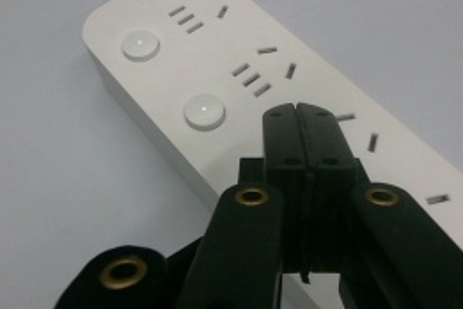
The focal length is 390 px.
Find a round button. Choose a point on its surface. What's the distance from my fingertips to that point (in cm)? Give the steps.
Where the fingertips would meet: at (302, 161), depth: about 11.2 cm
Round button: at (203, 109), depth: about 14.1 cm
Ahead = object depth - fingertip depth = 14.1 - 11.2 = 2.9 cm
Right of the fingertips: about -3.4 cm
Down from the fingertips: about -1.9 cm
Straight-line distance = sqrt(ahead^2 + right^2 + down^2) = sqrt(2.9^2 + (-3.4)^2 + (-1.9)^2) = 4.9 cm
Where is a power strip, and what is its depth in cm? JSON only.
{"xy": [203, 63], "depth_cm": 15.4}
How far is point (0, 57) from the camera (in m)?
0.19
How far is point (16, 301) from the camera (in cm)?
14.1
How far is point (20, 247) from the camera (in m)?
0.15
